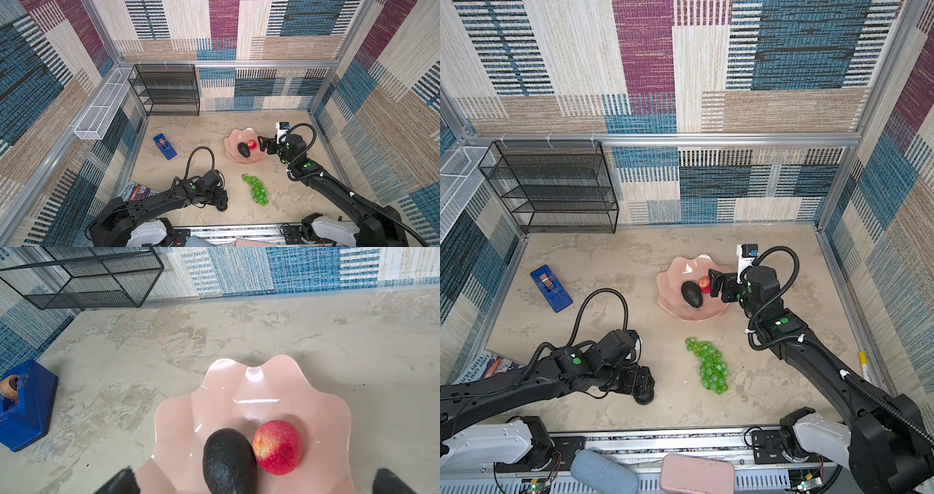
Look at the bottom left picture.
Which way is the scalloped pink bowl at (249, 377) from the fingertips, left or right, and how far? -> Maybe 0.011 m left.
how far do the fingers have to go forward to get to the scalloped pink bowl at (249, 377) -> Roughly 0.240 m.
